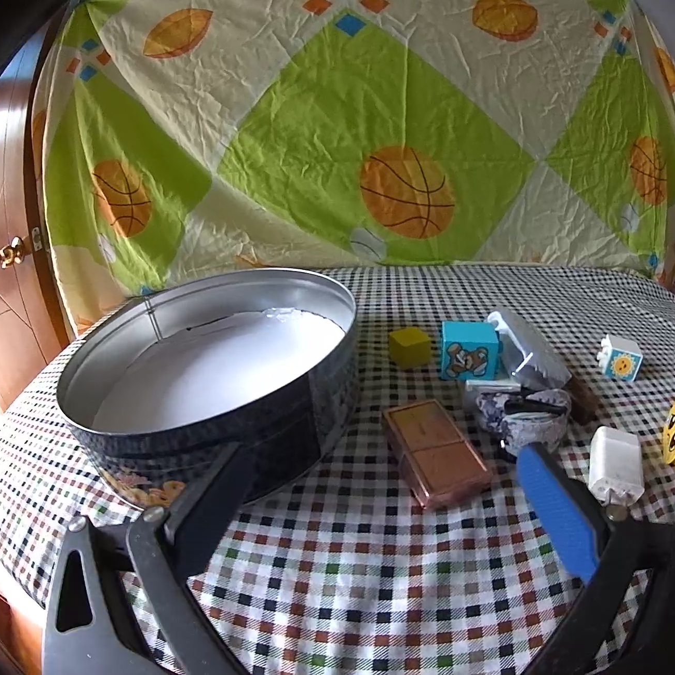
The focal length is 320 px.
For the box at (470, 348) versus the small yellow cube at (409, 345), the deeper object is the small yellow cube.
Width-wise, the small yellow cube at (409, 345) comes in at 3.8 centimeters.
